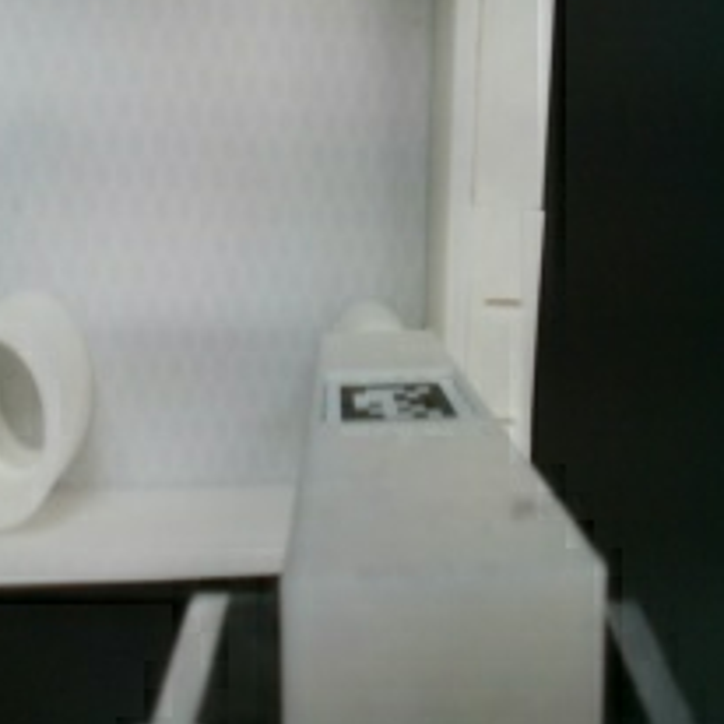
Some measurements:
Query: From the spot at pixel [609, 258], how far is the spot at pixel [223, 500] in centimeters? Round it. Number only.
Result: 14
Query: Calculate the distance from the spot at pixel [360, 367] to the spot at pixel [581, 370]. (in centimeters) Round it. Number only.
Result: 10
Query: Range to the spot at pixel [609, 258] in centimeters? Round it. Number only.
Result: 19
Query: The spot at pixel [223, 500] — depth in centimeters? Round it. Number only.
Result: 18
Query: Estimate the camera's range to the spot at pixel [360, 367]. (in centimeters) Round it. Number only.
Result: 13
